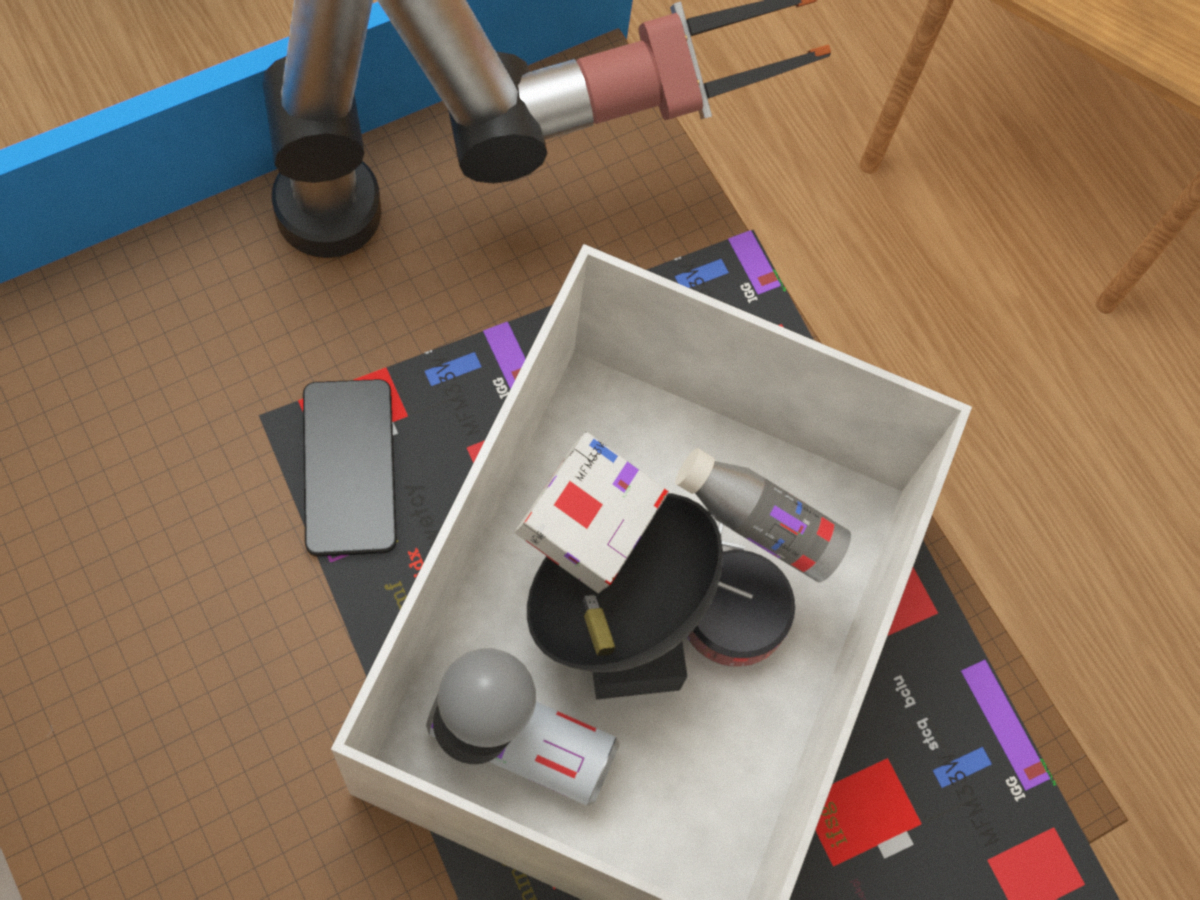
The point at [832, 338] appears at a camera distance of 215.0 cm.
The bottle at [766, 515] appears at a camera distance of 111.1 cm.
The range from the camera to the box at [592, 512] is 112.1 cm.
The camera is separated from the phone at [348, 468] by 124.6 cm.
